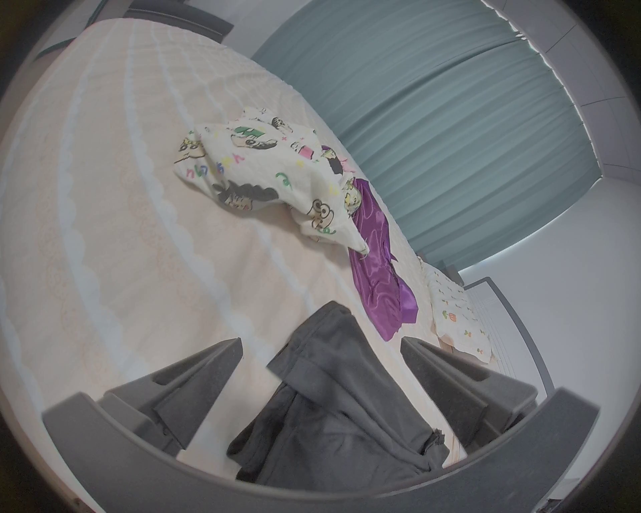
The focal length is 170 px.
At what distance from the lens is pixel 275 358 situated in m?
0.123

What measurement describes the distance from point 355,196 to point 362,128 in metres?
1.361

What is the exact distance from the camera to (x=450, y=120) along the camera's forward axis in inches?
36.70

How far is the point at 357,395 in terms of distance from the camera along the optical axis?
6.05 inches

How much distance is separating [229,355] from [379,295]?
0.818 ft

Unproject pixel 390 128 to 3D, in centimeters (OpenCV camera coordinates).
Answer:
(57.9, -105.6, 116.6)

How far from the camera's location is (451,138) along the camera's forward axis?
3.261 ft

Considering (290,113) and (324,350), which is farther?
(290,113)

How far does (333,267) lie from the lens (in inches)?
10.24

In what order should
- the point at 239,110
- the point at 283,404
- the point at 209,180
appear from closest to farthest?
the point at 283,404, the point at 209,180, the point at 239,110

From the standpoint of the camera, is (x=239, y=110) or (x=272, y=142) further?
(x=239, y=110)

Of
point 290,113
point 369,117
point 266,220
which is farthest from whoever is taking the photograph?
point 369,117

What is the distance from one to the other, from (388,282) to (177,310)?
28.9cm

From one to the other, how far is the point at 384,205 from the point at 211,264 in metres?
1.100

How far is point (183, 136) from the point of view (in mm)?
144

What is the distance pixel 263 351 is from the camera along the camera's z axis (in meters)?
0.127

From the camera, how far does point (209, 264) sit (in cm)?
12.5

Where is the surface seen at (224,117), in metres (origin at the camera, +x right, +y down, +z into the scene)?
(-0.156, -0.229, 0.215)

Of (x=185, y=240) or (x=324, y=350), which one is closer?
(x=185, y=240)

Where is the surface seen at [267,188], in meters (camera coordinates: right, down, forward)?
(-0.048, -0.063, 0.150)

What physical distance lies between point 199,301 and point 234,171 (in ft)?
0.365

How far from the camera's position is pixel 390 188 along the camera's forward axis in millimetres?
1371

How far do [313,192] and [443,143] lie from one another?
1553 millimetres
